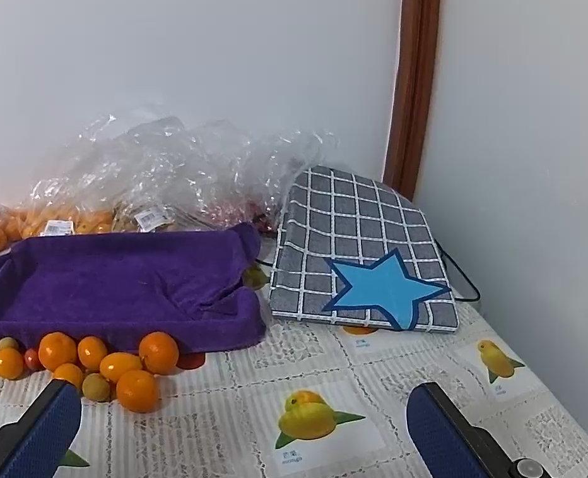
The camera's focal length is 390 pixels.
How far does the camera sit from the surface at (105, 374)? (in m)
0.320 metres
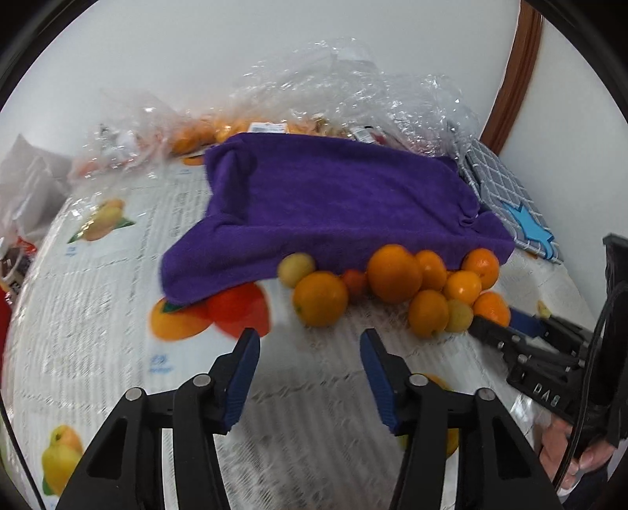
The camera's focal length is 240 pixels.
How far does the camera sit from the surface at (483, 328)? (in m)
0.149 metres
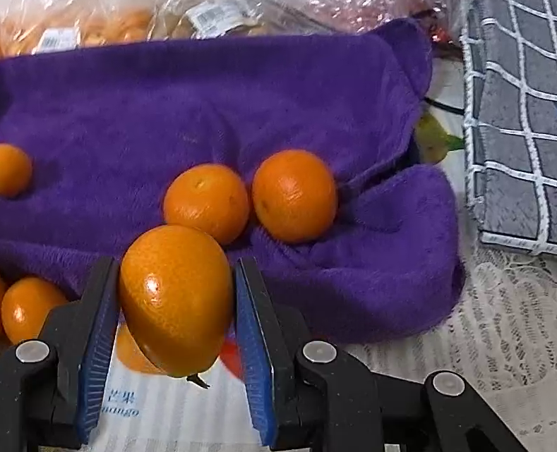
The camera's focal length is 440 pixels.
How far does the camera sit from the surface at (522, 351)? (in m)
0.161 metres
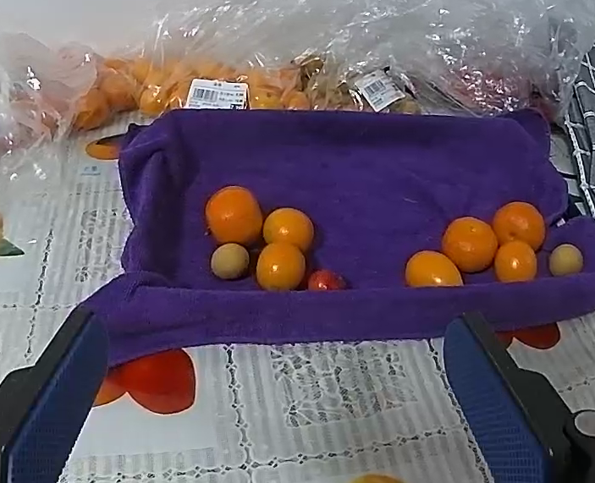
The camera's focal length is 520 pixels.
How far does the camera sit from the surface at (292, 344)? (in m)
0.314 metres
